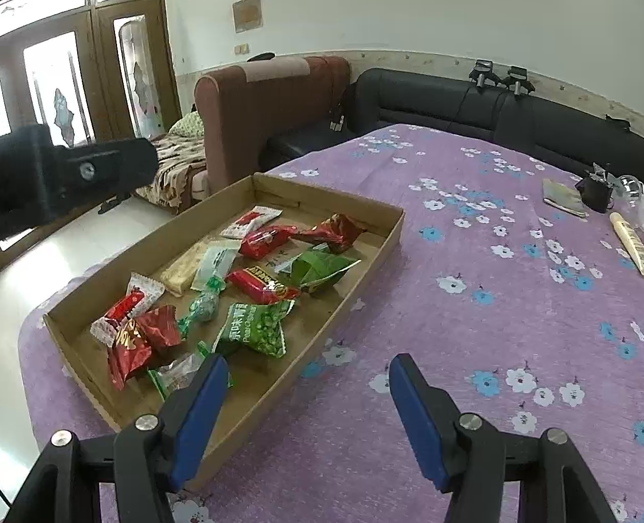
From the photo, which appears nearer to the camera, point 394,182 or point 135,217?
point 394,182

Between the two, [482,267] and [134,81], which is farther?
[134,81]

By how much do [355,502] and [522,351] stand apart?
0.171 metres

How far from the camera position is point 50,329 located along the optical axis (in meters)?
0.178

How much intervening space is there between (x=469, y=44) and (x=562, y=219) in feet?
4.841

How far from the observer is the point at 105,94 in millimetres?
2127

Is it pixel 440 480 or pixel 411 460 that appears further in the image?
pixel 411 460

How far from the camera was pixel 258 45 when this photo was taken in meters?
2.026

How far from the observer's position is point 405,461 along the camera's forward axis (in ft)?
0.499

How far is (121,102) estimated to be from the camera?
2308 millimetres

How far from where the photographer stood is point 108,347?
0.210 meters

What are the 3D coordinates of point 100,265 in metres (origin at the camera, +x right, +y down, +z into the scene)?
(-0.263, 0.001, 0.307)

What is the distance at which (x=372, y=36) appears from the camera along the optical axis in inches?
60.59

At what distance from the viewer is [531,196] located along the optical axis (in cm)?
42.6

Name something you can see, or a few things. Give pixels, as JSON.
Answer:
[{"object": "tray", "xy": [383, 243]}]

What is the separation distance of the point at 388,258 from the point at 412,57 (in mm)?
1732

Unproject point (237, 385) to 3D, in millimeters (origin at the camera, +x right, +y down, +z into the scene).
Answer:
(-57, 83, 195)

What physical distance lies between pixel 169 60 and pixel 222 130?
232.7 centimetres
